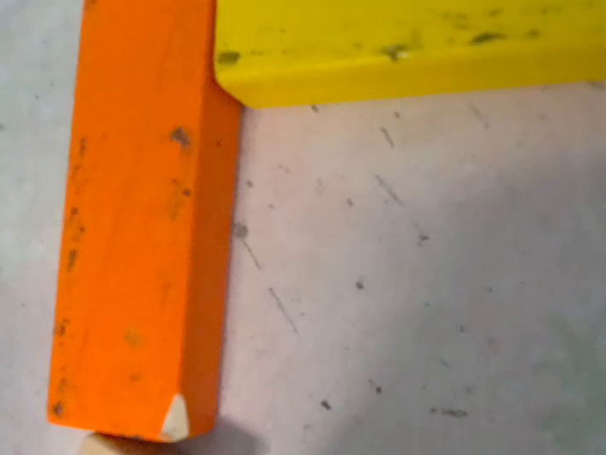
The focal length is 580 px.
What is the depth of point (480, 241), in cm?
9.9
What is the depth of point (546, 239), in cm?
9.6
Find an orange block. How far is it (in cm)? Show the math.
Position in the image: (155, 118)
Opposite edges: (69, 165), (235, 178)
Apparent size = √((235 - 69)² + (178 - 165)²) = 167 px
Actual size ≈ 3.1 cm
Distance = focal length × actual size / apparent size = 580 × 3.1 / 167 = 10.8 cm
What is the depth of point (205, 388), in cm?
10.8
